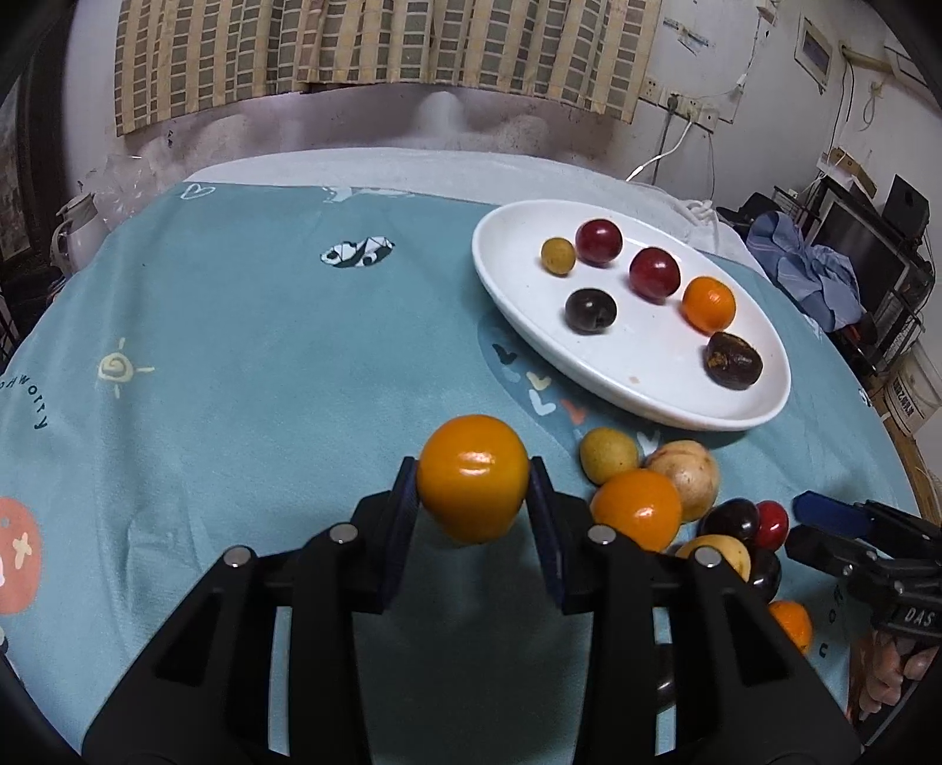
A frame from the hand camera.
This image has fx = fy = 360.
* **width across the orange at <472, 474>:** 0.034 metres
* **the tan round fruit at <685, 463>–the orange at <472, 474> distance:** 0.100 metres
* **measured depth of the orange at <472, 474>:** 0.100 metres
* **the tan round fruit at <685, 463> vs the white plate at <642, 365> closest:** the tan round fruit
